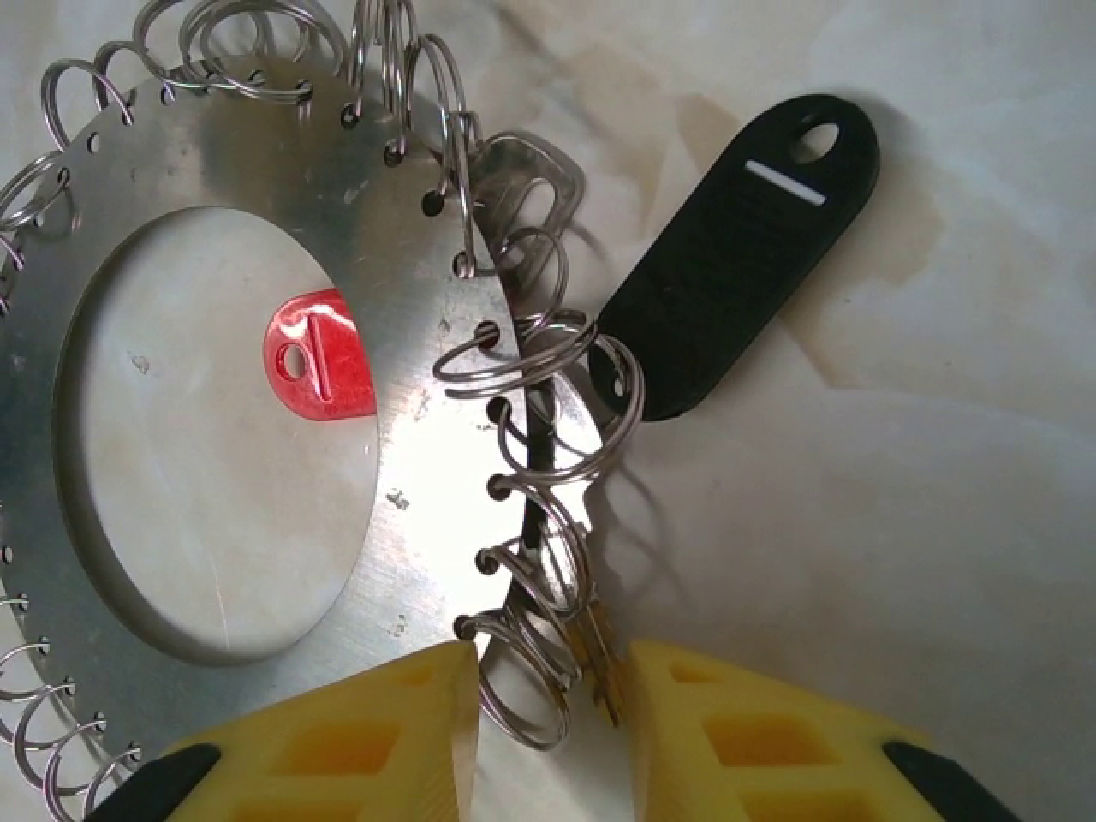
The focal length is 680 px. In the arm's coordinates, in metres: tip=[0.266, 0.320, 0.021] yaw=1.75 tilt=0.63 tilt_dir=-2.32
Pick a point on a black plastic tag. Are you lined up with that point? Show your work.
Black plastic tag: pixel (737, 257)
Where the gripper would land, going straight down: (577, 653)
Error right in the picture: about 0.025 m
Error up in the picture: about 0.056 m
Picture right, in the arm's axes = (cos(yaw), sin(yaw)) = (cos(1.75), sin(1.75)) = (-0.178, 0.984)
Picture up, in the arm's axes = (-sin(yaw), cos(yaw)) = (-0.984, -0.178)
Move = error right * picture right + error up * picture up = 0.025 * (-0.178, 0.984) + 0.056 * (-0.984, -0.178) = (-0.060, 0.015) m
Goal = tip + move = (0.266, 0.320) + (-0.060, 0.015) = (0.206, 0.335) m
Distance to move = sqrt((-0.060)^2 + 0.015^2) = 0.062 m
Lined up (within 0.02 m)? 0.062 >= 0.02, so no
